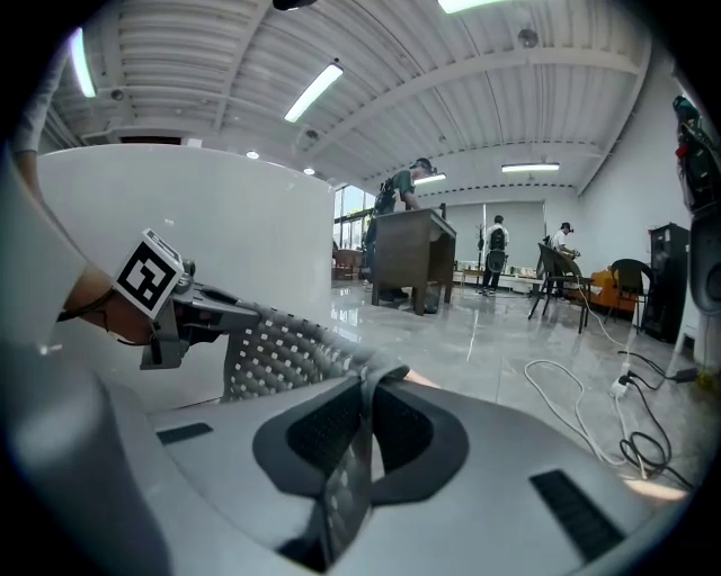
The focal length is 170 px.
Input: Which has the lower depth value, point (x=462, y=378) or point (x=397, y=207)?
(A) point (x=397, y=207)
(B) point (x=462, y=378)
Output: B
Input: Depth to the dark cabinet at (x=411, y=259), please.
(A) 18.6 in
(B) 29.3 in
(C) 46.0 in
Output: C
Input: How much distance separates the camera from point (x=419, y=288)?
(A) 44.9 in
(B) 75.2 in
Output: A
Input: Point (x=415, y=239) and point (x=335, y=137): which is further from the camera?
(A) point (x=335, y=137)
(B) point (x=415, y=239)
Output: A
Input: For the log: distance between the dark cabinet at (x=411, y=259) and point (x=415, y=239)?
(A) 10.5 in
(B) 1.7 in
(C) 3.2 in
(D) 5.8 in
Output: D
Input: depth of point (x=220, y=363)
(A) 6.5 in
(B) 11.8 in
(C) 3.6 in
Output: B
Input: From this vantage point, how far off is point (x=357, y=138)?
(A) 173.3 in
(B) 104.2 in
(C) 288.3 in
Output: B
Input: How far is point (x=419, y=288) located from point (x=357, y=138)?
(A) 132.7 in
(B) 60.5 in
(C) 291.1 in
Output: A
